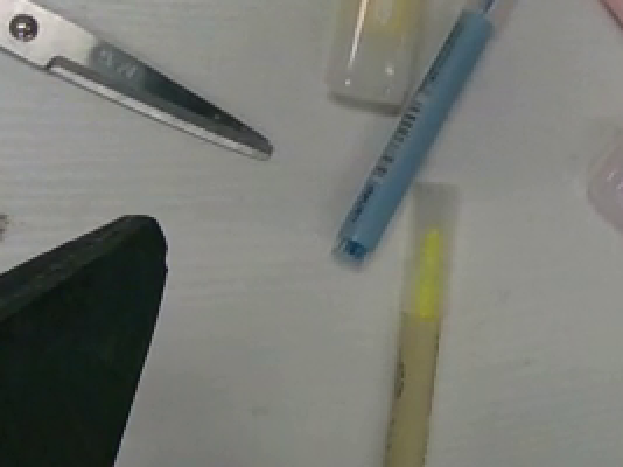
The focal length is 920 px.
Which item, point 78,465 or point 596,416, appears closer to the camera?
point 78,465

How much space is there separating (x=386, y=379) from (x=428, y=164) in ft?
0.21

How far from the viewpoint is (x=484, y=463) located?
27.3 cm

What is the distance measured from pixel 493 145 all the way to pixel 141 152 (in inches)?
3.96

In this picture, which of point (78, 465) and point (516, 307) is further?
point (516, 307)

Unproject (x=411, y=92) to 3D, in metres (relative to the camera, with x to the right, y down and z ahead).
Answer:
(0.030, -0.041, 0.265)

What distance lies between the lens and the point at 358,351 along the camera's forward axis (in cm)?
26.7

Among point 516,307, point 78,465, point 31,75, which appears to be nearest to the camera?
point 78,465

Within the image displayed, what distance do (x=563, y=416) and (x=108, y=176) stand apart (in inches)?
5.90

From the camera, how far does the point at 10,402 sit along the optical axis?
0.363 ft

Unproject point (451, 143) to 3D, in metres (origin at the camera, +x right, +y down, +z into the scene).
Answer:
(0.042, -0.027, 0.267)

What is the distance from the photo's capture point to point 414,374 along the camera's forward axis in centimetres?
26.6

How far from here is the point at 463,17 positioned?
0.858 feet

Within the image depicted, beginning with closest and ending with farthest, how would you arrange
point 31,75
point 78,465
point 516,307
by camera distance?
1. point 78,465
2. point 31,75
3. point 516,307

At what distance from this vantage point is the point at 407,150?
25.8 centimetres

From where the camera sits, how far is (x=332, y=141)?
0.26 meters

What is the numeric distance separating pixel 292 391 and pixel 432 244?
0.186ft

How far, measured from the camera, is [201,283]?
0.853ft

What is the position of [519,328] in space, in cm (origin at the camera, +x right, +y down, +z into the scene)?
(6.3, 2.9, 27.3)

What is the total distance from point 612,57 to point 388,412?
0.419ft

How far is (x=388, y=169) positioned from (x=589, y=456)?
0.358 ft

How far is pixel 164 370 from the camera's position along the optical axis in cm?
26.0

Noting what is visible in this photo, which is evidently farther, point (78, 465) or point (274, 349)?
point (274, 349)
